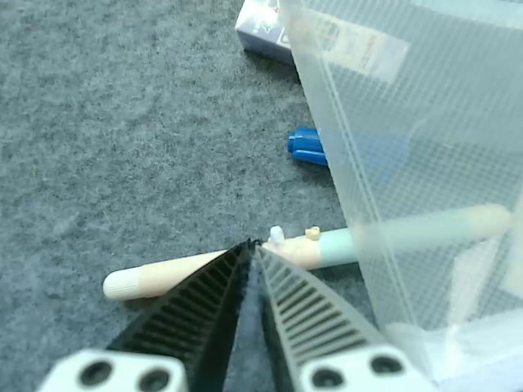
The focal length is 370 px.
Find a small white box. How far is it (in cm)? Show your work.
Pixel: (265, 28)
Opposite edges: (240, 40), (283, 29)
Apparent span = √((283 - 240)² + (40 - 29)²) = 44 px
Physical span ≈ 1.7 cm
Depth = focal length × physical span / apparent span = 370 × 1.7 / 44 = 14.3 cm
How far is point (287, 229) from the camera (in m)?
0.139
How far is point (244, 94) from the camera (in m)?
0.147
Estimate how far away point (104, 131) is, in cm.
15.0
